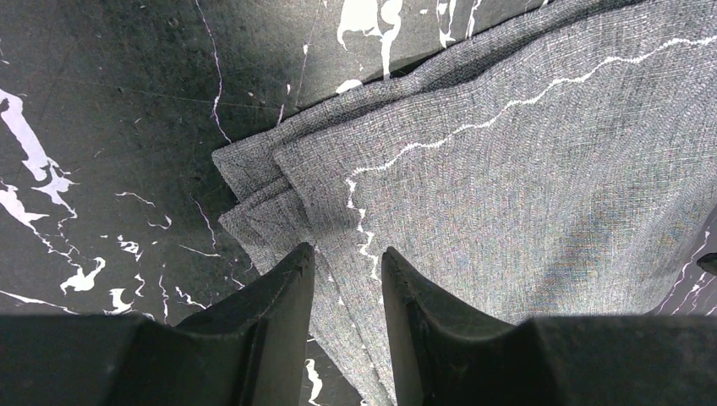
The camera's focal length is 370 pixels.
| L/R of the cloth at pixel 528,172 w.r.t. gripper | right |
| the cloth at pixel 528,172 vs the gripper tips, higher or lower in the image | higher |
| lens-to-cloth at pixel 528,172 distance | 0.178 m |
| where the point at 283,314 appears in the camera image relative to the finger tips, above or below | below |
